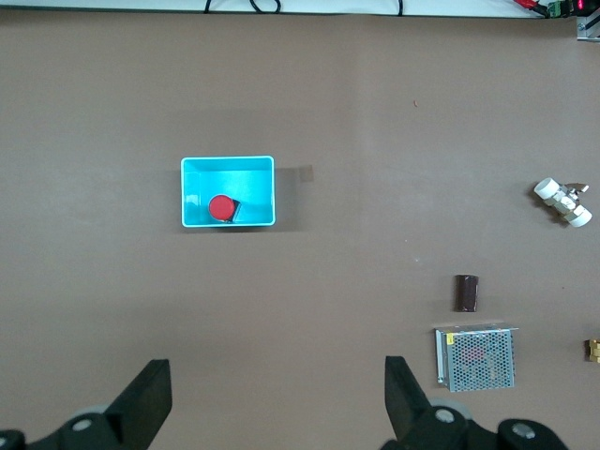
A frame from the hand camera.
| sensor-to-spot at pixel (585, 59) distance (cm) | 64 |
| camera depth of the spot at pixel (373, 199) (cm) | 64 |
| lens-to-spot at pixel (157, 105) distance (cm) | 63 |
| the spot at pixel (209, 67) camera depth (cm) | 63 |
